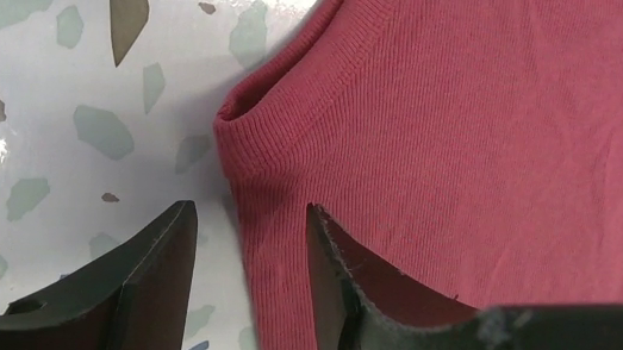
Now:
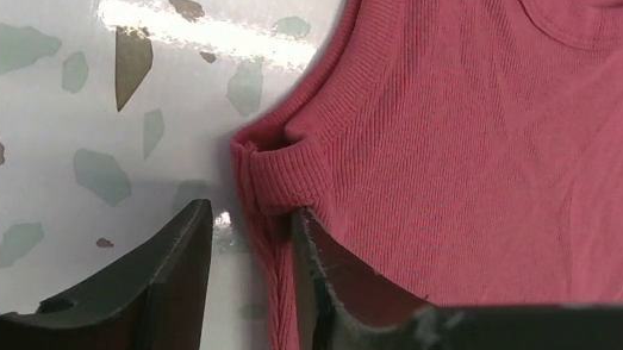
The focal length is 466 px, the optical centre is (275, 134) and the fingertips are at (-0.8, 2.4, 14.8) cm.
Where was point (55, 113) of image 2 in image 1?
[52, 69]
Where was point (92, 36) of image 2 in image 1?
out of view
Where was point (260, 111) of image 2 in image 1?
[263, 62]
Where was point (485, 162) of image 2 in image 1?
[513, 109]
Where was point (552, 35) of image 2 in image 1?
out of view
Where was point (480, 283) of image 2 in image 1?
[502, 237]
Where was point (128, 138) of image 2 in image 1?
[127, 93]
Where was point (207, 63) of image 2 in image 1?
[207, 14]
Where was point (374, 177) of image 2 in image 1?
[386, 125]
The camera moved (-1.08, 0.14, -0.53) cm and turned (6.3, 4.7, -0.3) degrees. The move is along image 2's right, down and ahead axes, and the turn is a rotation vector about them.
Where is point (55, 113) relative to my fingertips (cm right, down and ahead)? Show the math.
Match in image 1: (52, 69)
Lens distortion: small
With the camera's turn undone = (52, 69) rotated by (-6.3, -4.7, 0.3) degrees = (6, 118)
Shift in x = 6 − 55 = -49 px
Pixels from centre = 6 − 275 = -269 px
Depth = (focal length × move right − pixels from centre × move ahead) / shift = (466 × (-1.08) − (-269) × (-0.53)) / (-49) = (-503.28 − 142.57) / (-49) = -645.85 / (-49) = 13.2 cm
Right of the camera = (x − centre x) × depth / focal length = (55 − 275) × 13.2 / 466 = -6.2 cm
Down from the camera = (y − centre y) × depth / focal length = (113 − 134) × 13.2 / 466 = -0.6 cm
From the fingertips = (right, down, depth) − fingertips = (-6.2, -0.6, 13.2) − (-0.8, 2.4, 14.8) = (-5.4, -3.0, -1.6) cm
Between the fingers? no
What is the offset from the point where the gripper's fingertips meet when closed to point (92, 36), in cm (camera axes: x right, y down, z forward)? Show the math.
Match in image 1: out of view, so can't triangulate
Depth ≈ 13.1 cm
Right of the camera = (x − centre x) × depth / focal length = (92 − 275) × 13.1 / 466 = -5.1 cm
Down from the camera = (y − centre y) × depth / focal length = (36 − 134) × 13.1 / 466 = -2.8 cm
From the fingertips = (right, down, depth) − fingertips = (-5.1, -2.8, 13.1) − (-0.8, 2.4, 14.8) = (-4.3, -5.2, -1.7) cm
Between the fingers? no
